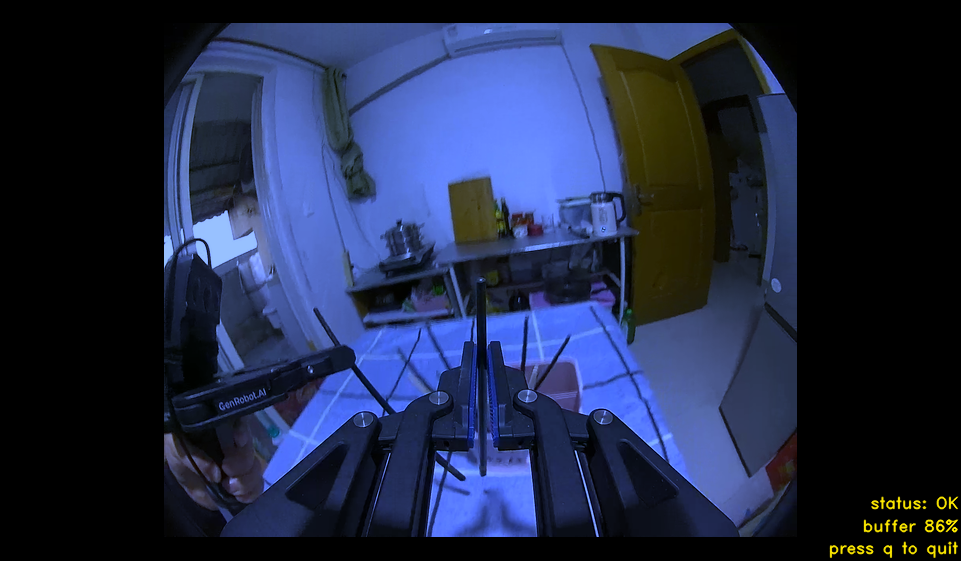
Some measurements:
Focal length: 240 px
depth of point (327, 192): 1.31 m.
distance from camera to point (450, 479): 0.28 m.
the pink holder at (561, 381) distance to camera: 0.30 m.
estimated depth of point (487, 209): 1.57 m.
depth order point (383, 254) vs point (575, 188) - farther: Point (383, 254).
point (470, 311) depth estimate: 1.60 m.
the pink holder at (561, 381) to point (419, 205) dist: 1.65 m.
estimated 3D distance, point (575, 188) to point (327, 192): 1.69 m.
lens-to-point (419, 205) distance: 1.67 m.
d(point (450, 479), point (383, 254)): 1.79 m.
